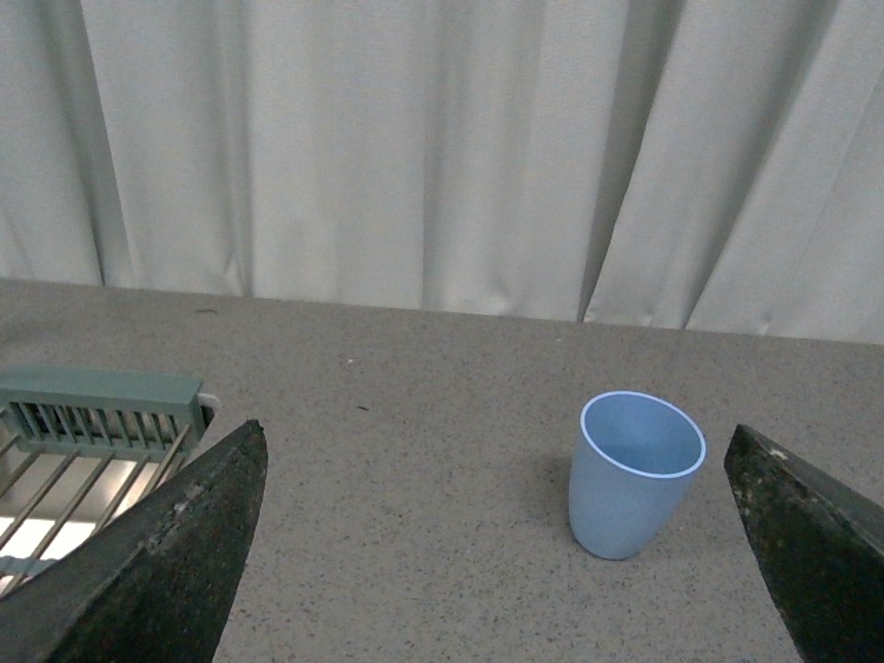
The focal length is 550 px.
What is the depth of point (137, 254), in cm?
63.5
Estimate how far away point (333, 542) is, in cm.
39.0
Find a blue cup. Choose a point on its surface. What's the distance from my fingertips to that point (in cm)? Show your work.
Where the fingertips would meet: at (489, 456), depth: about 10.2 cm
Blue cup: at (640, 452), depth: about 40.0 cm
Forward = object depth - fingertip depth = 40.0 - 10.2 = 29.8 cm
Right of the fingertips: about 13.6 cm
Down from the fingertips: about 6.0 cm
Distance = sqrt(forward^2 + right^2 + down^2) = sqrt(29.8^2 + 13.6^2 + 6.0^2) = 33.3 cm
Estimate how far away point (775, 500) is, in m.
0.086
